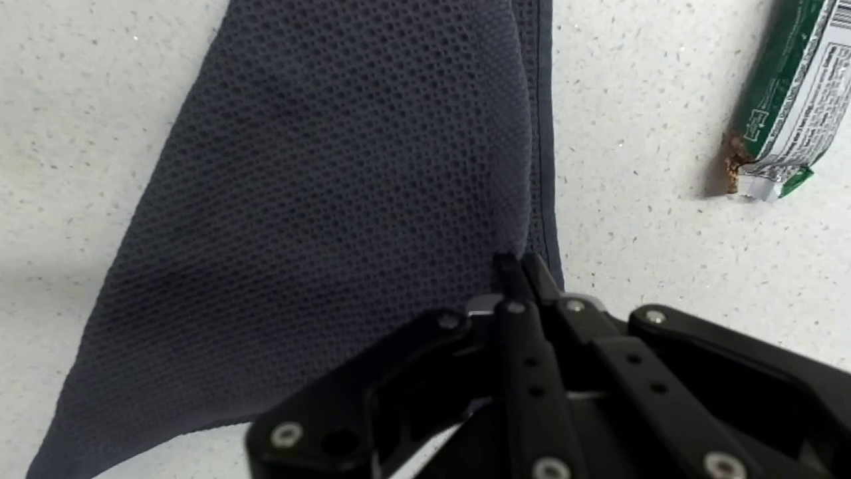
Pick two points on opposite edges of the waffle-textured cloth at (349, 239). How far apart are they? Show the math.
Actual size ≈ 21.0 cm
Endpoints: (123, 239), (554, 239)
Size in pixels = 554 − 123 = 431 px
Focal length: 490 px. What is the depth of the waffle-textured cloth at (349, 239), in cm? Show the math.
Depth = focal length × actual size / size in pixels = 490 × 21.0 / 431 = 23.9 cm
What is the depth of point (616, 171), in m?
0.253
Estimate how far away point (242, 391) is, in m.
0.257
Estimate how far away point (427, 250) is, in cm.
23.4
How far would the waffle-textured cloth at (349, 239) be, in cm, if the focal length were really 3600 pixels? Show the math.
Depth = focal length × actual size / size in pixels = 3600 × 21.0 / 431 = 175.4 cm
